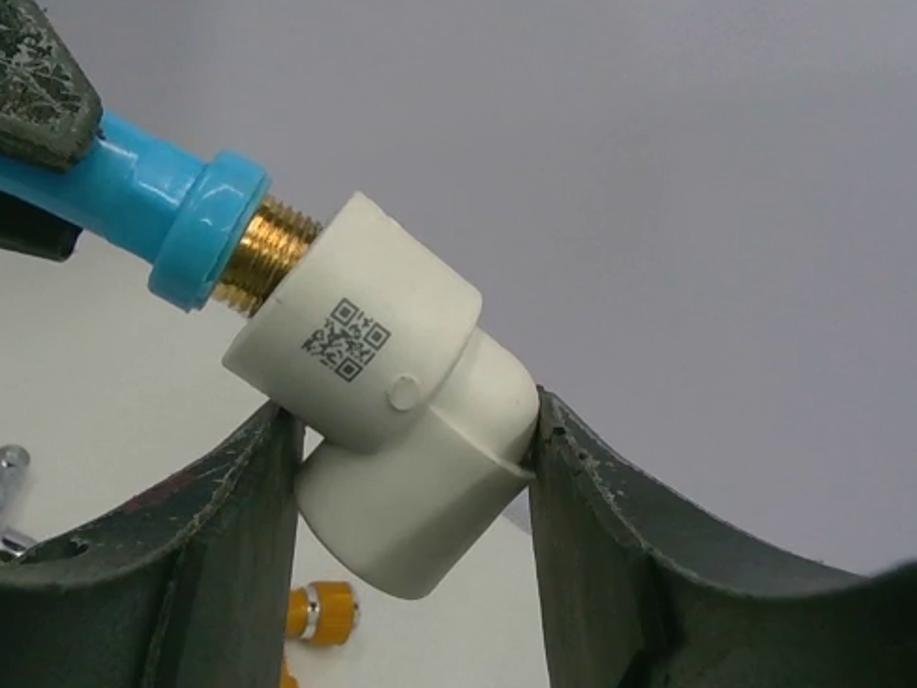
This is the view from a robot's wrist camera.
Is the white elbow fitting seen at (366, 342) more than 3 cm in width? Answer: Yes.
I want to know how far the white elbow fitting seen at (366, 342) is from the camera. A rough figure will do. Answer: ~12 cm.
